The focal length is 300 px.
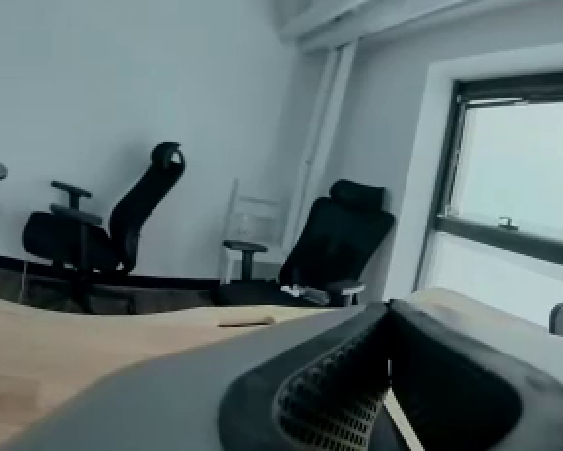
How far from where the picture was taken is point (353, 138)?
6.623ft

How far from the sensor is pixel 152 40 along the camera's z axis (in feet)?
5.806

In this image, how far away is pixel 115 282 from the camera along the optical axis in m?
2.058

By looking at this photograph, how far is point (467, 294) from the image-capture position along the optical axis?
4.848 feet

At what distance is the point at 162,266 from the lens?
2213 mm

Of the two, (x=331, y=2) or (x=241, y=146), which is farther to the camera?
(x=241, y=146)

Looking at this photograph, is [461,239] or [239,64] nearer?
[461,239]

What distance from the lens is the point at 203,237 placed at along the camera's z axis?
2287 millimetres

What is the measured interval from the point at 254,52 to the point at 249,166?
87.3cm

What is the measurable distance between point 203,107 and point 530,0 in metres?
2.106

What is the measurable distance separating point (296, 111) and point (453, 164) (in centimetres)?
133.5

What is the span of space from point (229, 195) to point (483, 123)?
1.826 m

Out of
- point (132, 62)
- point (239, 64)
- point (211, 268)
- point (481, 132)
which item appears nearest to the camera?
point (481, 132)

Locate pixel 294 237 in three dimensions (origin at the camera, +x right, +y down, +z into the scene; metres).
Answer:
(0.088, 0.085, 2.168)

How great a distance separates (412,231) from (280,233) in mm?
1098

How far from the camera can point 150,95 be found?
1.878m

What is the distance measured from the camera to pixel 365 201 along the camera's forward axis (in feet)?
5.565

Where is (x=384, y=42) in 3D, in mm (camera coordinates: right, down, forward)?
(678, -1296, 1756)

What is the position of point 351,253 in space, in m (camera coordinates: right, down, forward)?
(0.361, 0.154, 1.576)

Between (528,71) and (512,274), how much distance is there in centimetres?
110.4

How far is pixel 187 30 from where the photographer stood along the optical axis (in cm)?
183.7

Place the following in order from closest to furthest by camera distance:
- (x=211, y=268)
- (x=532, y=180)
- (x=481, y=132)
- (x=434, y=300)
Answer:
(x=434, y=300), (x=532, y=180), (x=481, y=132), (x=211, y=268)

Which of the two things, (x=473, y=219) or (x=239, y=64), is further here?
(x=239, y=64)
